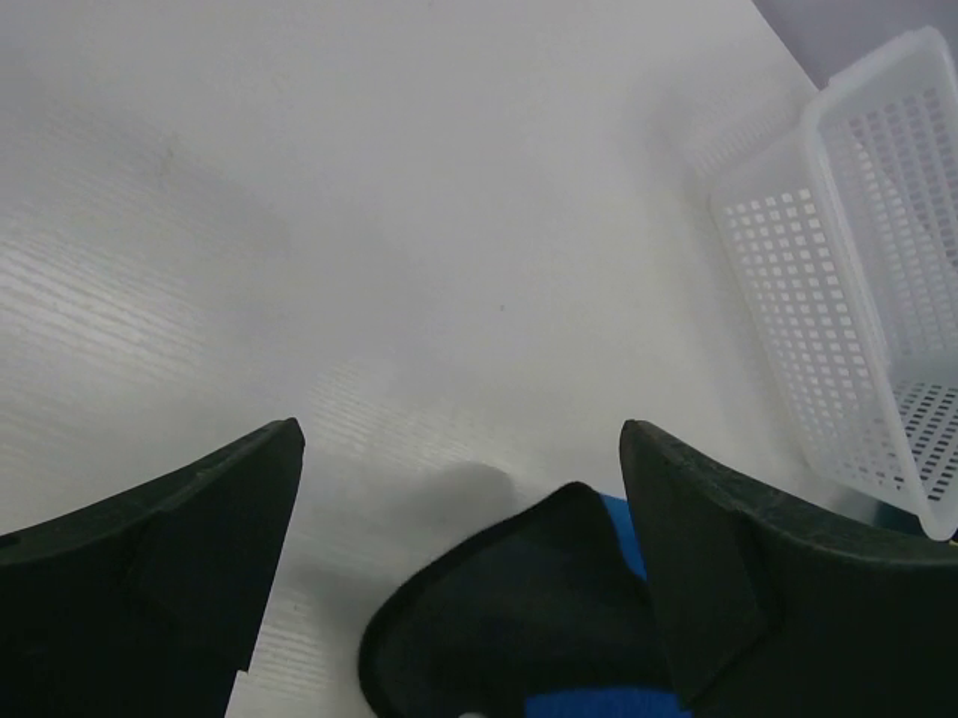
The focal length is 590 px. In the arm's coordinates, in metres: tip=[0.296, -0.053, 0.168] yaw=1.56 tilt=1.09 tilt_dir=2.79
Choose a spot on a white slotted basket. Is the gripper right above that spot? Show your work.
White slotted basket: at (836, 223)
Where the gripper would land: (293, 431)
Offset right in the picture: about 0.307 m
Offset up in the picture: about 0.128 m
Picture right, in the arm's axes = (cos(yaw), sin(yaw)) = (cos(1.56), sin(1.56)) = (0.011, 1.000)
Picture up, in the arm's axes = (-sin(yaw), cos(yaw)) = (-1.000, 0.011)
Move = offset right * picture right + offset up * picture up = 0.307 * (0.011, 1.000) + 0.128 * (-1.000, 0.011) = (-0.125, 0.308) m
New position = tip + move = (0.296, -0.053) + (-0.125, 0.308) = (0.171, 0.255) m
Length of the move = sqrt((-0.125)^2 + 0.308^2) = 0.332 m
Lined up (within 0.02 m)? 0.332 >= 0.02, so no
